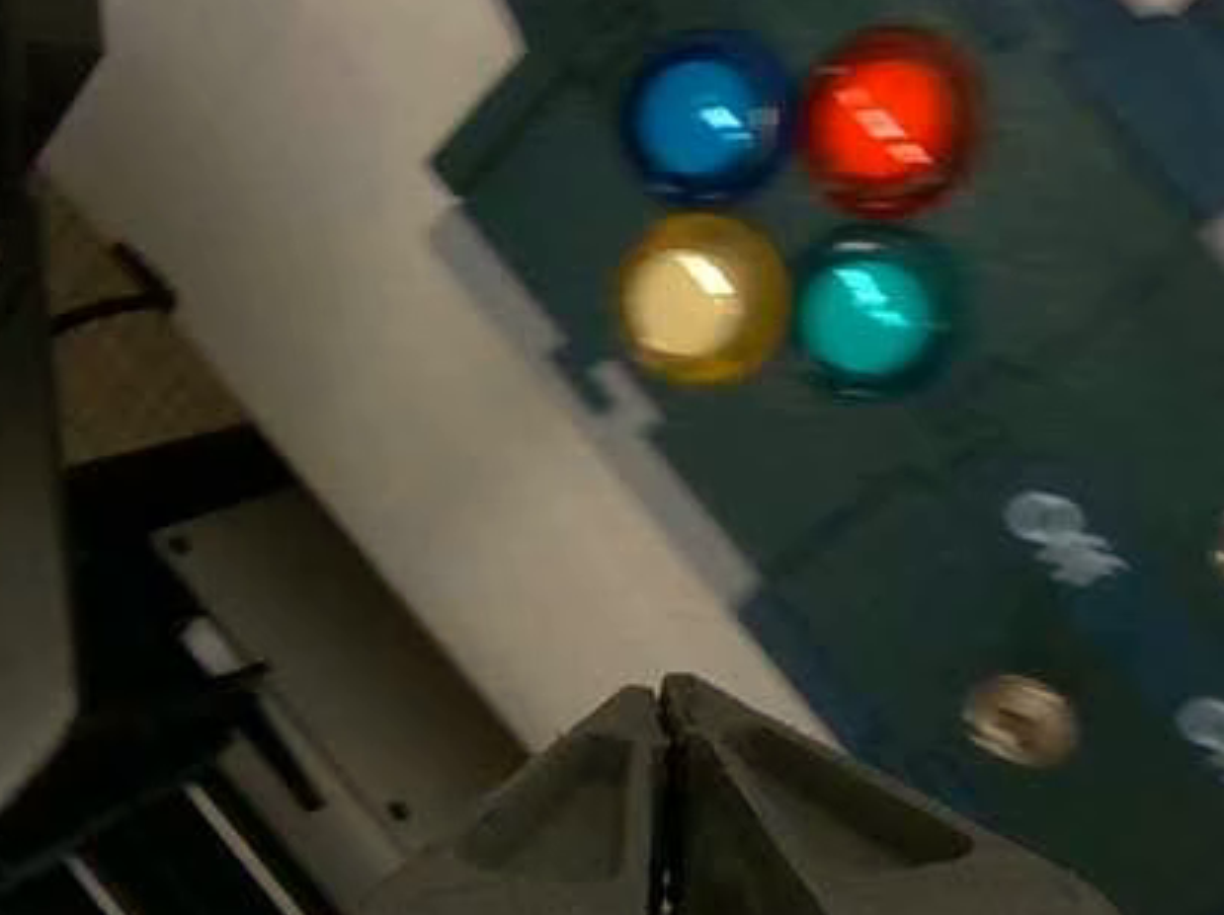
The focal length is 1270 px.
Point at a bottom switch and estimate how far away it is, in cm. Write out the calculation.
Pixel: (1023, 721)
Edge pixels: (969, 694), (1075, 747)
Size in the image = sqrt((1075 - 969)^2 + (747 - 694)^2) = 119 px
Real size: about 2.1 cm
Distance = focal length * real size / size in the image = 1270 * 2.1 / 119 = 22.4 cm
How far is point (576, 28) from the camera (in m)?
0.245
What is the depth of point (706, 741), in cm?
11.6
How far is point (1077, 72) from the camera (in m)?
0.213
